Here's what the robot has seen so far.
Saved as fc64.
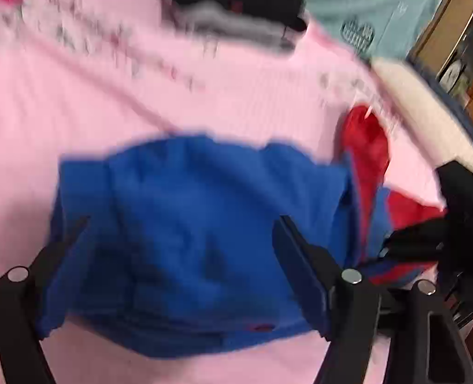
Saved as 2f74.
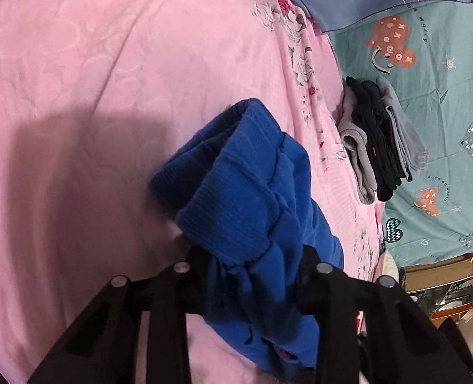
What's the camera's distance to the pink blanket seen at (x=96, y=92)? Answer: 0.082 m
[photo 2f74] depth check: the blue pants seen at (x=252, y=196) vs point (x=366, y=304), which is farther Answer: the blue pants seen at (x=252, y=196)
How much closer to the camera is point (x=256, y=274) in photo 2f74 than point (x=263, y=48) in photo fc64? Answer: 0.366 m
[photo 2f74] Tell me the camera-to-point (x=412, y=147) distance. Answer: 0.374 m
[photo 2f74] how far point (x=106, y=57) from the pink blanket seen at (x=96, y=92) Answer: 0.023 m
